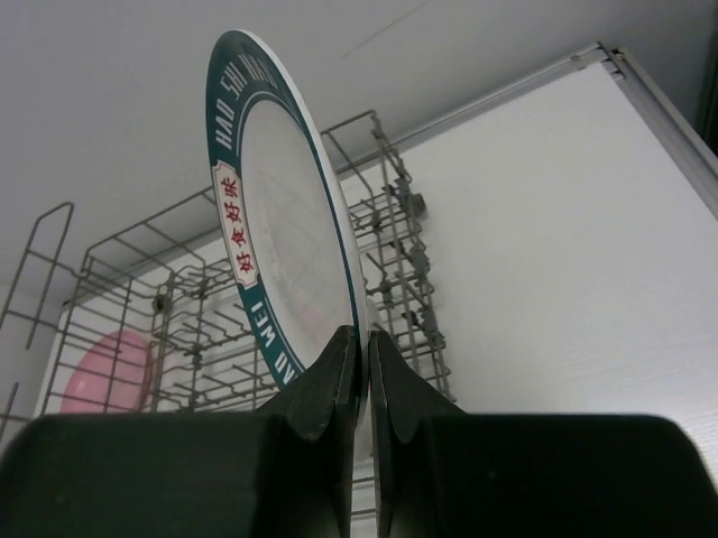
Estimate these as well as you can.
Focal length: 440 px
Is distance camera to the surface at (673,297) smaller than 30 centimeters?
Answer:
No.
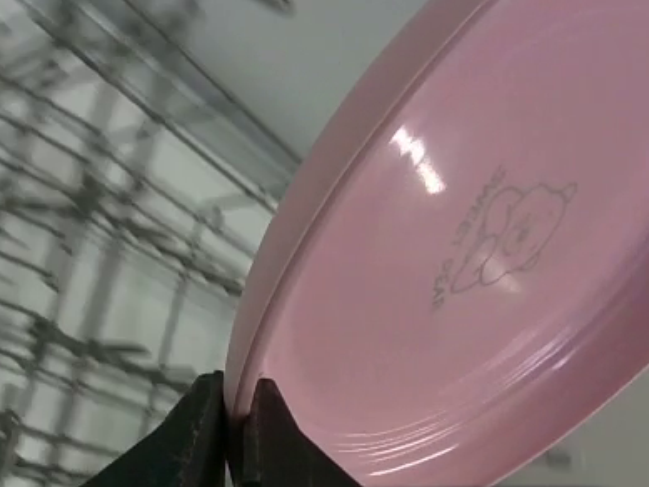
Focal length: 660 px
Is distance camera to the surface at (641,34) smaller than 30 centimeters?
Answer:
Yes.
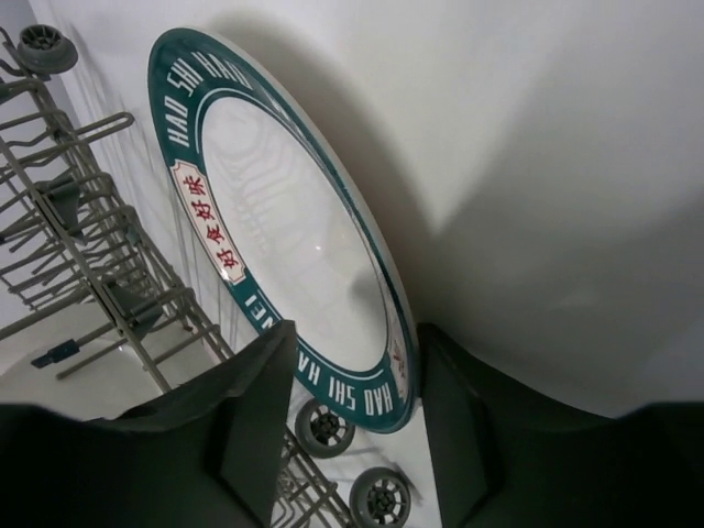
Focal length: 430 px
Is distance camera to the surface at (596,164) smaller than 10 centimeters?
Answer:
Yes.
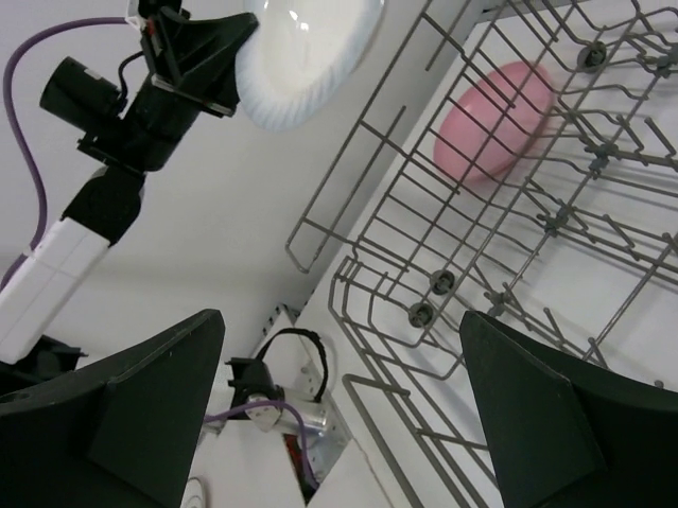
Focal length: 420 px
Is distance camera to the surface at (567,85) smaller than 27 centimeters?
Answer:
No.
